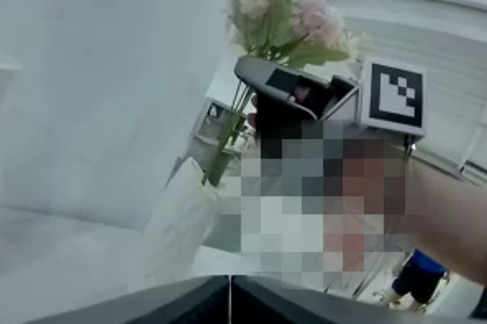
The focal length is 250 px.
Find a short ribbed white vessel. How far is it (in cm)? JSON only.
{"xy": [164, 221], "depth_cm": 26.9}
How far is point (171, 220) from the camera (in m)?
0.27
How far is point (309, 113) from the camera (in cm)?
22.6
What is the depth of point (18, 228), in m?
0.29
